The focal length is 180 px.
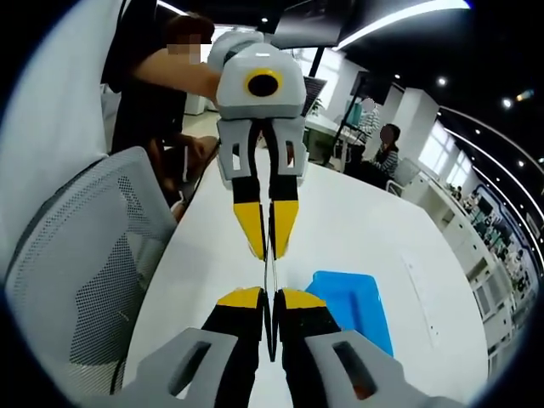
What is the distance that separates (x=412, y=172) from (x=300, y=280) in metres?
2.155

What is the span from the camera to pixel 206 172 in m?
0.479

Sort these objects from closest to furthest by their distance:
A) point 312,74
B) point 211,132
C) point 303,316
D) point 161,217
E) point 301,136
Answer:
point 303,316 < point 301,136 < point 161,217 < point 312,74 < point 211,132

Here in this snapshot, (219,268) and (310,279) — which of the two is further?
(310,279)

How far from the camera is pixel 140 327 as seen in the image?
0.143 metres

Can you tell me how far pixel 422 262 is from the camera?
1.386ft

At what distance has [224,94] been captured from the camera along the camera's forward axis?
0.121 m

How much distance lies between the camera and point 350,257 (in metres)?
0.360

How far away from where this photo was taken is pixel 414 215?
70.1cm

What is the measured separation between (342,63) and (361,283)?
189.11 inches

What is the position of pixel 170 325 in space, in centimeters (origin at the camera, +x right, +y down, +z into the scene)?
(-13.1, 15.0, 16.6)

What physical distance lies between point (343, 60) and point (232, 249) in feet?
15.954

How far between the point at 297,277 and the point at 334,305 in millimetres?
83

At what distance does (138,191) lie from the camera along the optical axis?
0.734ft

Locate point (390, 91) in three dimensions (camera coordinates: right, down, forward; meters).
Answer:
(3.008, -2.977, 3.137)

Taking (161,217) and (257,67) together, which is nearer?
(257,67)

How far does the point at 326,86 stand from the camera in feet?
11.286
